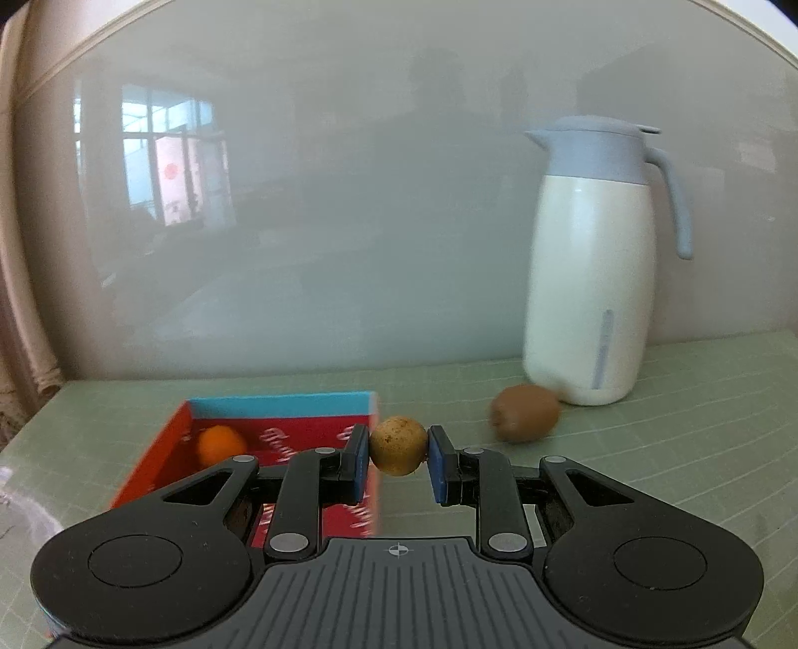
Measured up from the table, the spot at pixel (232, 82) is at 34.7 centimetres.
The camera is 20.9 centimetres above the table.
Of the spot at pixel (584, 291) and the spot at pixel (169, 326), the spot at pixel (169, 326) is lower.
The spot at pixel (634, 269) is 13.3 centimetres above the table.
